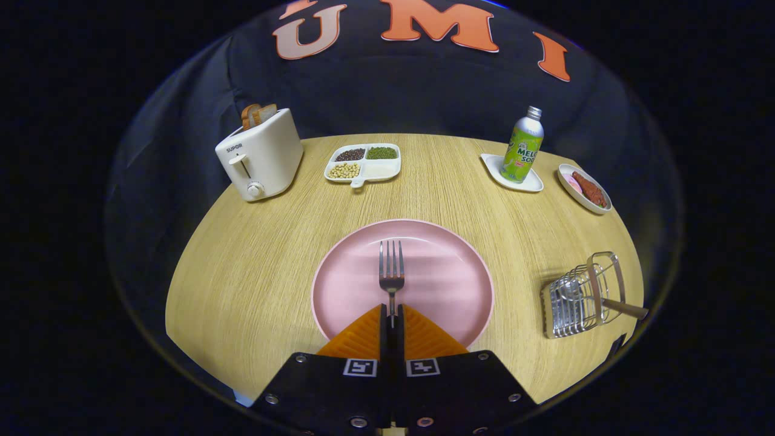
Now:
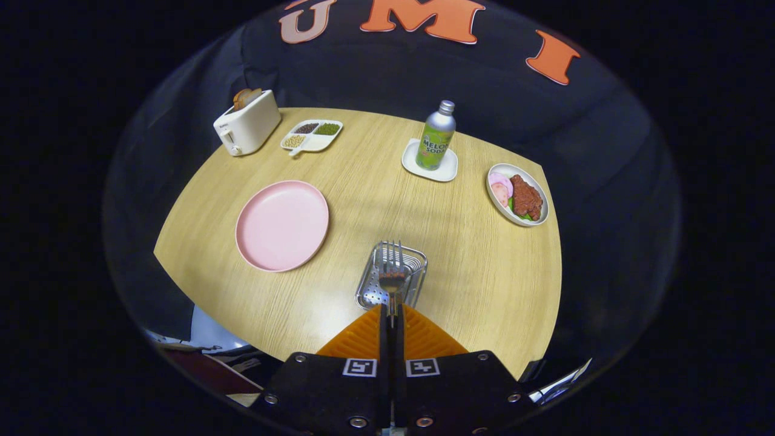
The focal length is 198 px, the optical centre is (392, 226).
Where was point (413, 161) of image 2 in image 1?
[501, 177]
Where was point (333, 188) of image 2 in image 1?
[443, 222]
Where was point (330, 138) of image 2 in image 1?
[395, 162]
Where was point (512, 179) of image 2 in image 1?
[574, 176]
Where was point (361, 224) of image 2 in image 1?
[508, 257]
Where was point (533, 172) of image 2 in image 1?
[579, 167]
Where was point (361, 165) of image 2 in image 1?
[455, 188]
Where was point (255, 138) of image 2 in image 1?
[282, 169]
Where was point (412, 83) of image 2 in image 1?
[445, 97]
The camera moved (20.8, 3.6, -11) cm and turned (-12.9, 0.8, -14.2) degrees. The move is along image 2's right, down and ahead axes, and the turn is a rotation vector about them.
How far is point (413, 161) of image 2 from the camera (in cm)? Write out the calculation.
In image 1: (501, 177)
Lens distortion: too large to triangulate
Depth by eye ≈ 44.8 cm
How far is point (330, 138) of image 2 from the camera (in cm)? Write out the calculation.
In image 1: (395, 162)
Lens distortion: too large to triangulate
Depth by eye ≈ 45.3 cm
